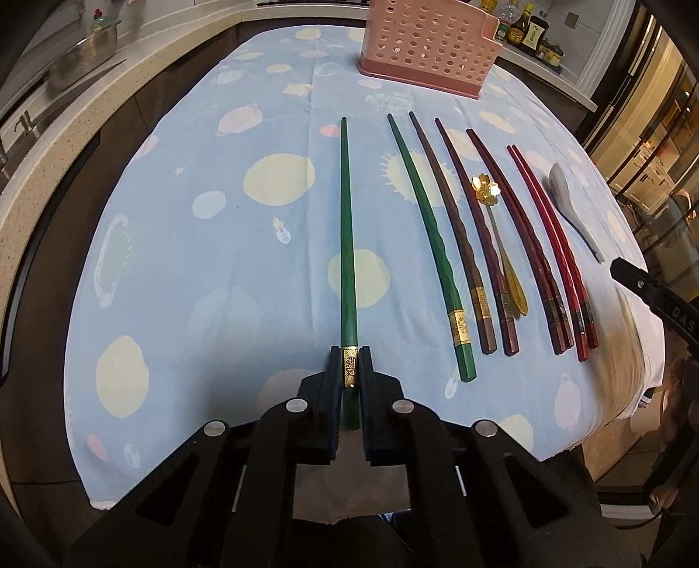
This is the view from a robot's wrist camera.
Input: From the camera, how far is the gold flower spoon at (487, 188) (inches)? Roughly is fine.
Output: 7
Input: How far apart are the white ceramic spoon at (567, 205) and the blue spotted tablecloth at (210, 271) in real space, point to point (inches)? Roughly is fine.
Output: 12
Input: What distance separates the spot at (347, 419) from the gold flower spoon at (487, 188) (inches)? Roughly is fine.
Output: 8
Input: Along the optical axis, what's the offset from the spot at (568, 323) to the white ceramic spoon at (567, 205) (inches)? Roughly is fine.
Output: 2
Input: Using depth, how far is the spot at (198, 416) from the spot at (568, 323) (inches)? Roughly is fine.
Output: 9
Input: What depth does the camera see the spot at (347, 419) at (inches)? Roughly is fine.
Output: 4
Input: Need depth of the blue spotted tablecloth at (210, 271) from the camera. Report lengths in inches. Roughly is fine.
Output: 5
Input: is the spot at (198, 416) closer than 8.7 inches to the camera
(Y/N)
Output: Y.
